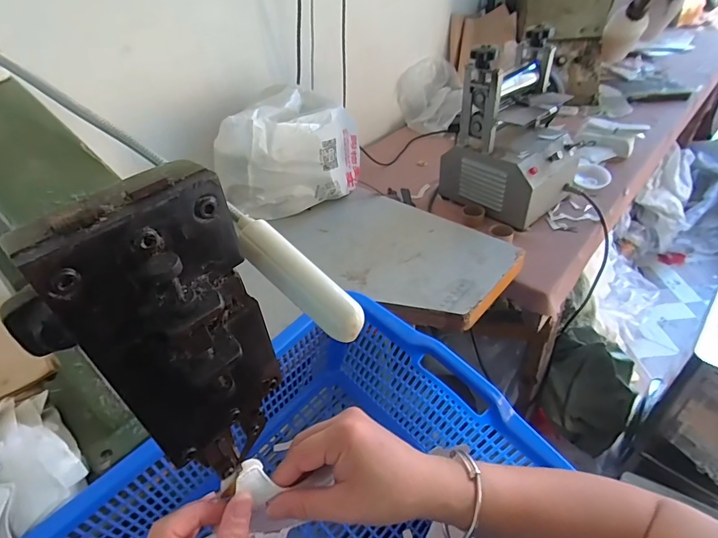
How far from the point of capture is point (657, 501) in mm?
316

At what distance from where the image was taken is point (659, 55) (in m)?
1.59

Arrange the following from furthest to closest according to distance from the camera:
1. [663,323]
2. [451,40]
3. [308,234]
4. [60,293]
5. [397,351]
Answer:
1. [663,323]
2. [451,40]
3. [308,234]
4. [397,351]
5. [60,293]

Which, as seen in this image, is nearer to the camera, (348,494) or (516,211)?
(348,494)

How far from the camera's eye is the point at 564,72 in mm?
1180

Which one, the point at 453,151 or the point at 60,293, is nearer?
the point at 60,293

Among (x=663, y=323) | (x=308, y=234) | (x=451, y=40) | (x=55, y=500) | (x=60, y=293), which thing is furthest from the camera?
(x=663, y=323)

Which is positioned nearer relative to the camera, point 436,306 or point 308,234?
point 436,306

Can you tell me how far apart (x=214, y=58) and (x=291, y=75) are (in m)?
0.18

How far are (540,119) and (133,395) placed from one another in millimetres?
855

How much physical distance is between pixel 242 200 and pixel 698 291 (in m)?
1.66

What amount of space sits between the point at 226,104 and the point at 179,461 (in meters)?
0.68

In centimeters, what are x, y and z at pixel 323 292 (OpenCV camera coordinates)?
(-1.9, 1.2, 21.8)

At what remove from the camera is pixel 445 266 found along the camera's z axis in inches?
25.47

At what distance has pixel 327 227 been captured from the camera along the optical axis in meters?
0.74

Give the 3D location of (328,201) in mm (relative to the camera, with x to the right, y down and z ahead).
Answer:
(-59, -133, 813)

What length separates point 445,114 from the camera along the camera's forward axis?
1135mm

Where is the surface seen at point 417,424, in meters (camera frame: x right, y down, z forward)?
(0.086, 0.228, 0.607)

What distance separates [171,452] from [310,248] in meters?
0.50

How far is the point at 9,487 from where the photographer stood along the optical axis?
366 millimetres

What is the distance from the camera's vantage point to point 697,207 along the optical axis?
1804 millimetres

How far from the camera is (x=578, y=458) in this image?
1040 mm

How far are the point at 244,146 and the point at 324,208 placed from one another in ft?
0.67
